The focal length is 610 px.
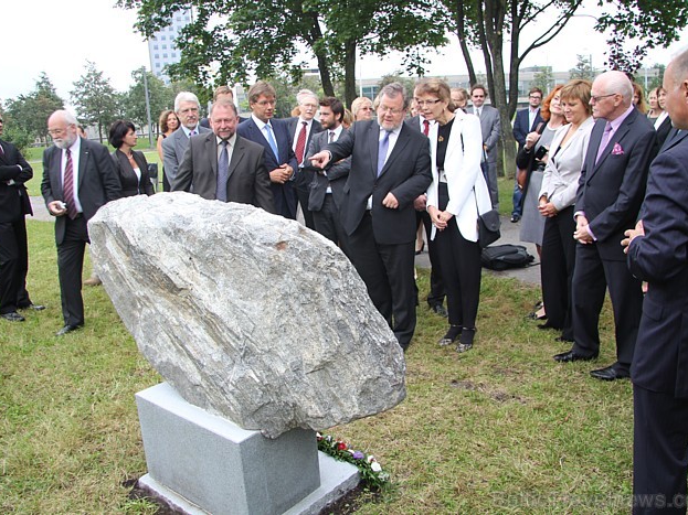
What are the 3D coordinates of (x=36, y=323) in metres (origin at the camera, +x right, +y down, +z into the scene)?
(-3.26, 0.70, 6.52)

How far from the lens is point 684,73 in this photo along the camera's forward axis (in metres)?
2.42

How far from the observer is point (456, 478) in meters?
3.30

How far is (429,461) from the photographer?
348 cm

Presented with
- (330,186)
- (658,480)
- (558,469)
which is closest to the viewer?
(658,480)

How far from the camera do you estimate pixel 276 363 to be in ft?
8.73

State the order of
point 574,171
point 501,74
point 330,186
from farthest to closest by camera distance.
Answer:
point 501,74 → point 330,186 → point 574,171

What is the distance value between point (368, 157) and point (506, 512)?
3.04m

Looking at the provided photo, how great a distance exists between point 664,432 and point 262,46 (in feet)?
48.7

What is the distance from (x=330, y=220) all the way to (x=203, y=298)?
3.45 meters

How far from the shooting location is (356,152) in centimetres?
519

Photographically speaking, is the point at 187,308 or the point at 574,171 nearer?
the point at 187,308

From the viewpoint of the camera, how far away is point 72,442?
13.0ft

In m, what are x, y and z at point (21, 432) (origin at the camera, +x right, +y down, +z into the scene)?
(-2.19, 1.19, 4.16)

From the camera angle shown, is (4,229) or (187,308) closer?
(187,308)

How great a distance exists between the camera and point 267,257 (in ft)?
8.53

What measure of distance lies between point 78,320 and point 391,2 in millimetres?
10783

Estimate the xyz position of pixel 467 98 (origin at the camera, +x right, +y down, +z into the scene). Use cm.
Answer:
(185, -238, 909)

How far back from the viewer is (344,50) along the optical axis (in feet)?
49.6

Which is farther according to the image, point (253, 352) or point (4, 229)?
point (4, 229)

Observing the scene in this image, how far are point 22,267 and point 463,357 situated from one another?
493cm

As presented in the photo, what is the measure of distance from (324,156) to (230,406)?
2.65 metres

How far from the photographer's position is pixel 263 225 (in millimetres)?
2680
